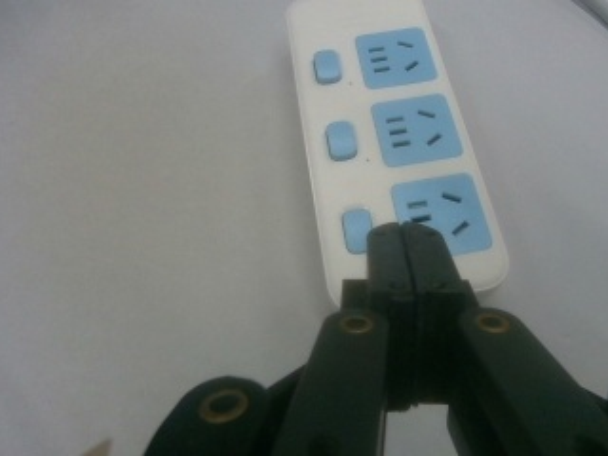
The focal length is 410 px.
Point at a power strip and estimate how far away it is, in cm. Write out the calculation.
Location: (394, 170)
Edges: (309, 157), (467, 133)
Apparent size = √((467 - 309)² + (157 - 133)²) = 160 px
Physical size ≈ 6.9 cm
Distance = focal length × physical size / apparent size = 410 × 6.9 / 160 = 17.7 cm
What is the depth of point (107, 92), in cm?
22.5
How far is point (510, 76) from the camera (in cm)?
22.7
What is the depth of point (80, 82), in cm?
22.8
